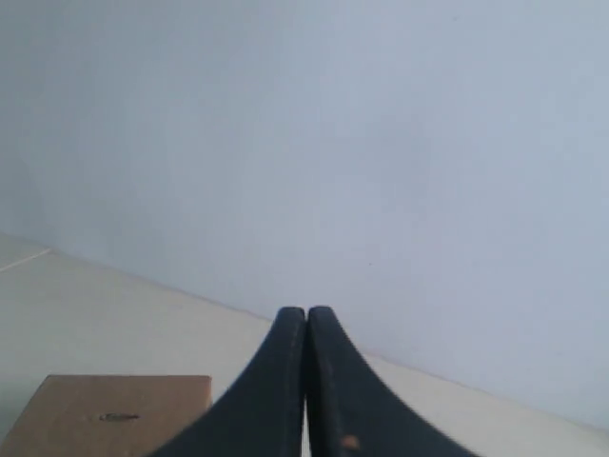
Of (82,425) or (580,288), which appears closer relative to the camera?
(82,425)

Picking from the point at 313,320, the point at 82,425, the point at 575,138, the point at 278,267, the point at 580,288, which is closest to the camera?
the point at 313,320

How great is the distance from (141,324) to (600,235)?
2.299 ft

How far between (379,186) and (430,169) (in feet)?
0.250

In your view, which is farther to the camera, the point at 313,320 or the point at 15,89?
the point at 15,89

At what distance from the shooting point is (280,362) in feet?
0.287

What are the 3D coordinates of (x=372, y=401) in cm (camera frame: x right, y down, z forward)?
(1.1, 3.0, 7.5)

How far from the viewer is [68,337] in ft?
2.498

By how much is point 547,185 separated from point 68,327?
75.4 cm

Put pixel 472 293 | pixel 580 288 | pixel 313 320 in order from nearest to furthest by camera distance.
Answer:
pixel 313 320, pixel 580 288, pixel 472 293

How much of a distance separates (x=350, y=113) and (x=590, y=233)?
13.28 inches

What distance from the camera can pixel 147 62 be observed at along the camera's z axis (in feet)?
2.462

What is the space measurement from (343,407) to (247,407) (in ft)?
0.049

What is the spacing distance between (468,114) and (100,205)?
2.236ft

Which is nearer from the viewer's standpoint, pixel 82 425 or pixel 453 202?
pixel 82 425

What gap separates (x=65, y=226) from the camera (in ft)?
3.180

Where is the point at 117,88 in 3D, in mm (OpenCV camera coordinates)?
(-310, -204, 791)

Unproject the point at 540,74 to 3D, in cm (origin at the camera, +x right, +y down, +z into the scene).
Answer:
(27.4, -15.5, 54.4)

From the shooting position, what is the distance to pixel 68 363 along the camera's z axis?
708 millimetres

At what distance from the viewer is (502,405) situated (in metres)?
0.697

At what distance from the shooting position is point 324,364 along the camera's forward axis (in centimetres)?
8.8

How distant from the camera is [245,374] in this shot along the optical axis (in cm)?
8.4

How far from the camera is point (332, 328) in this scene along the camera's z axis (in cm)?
10.2
